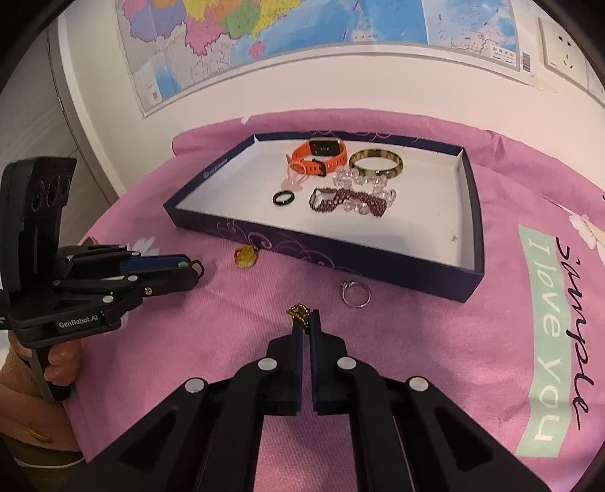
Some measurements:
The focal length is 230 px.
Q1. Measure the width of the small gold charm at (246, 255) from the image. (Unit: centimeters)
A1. 1.9 centimeters

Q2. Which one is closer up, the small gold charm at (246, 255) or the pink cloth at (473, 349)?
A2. The pink cloth

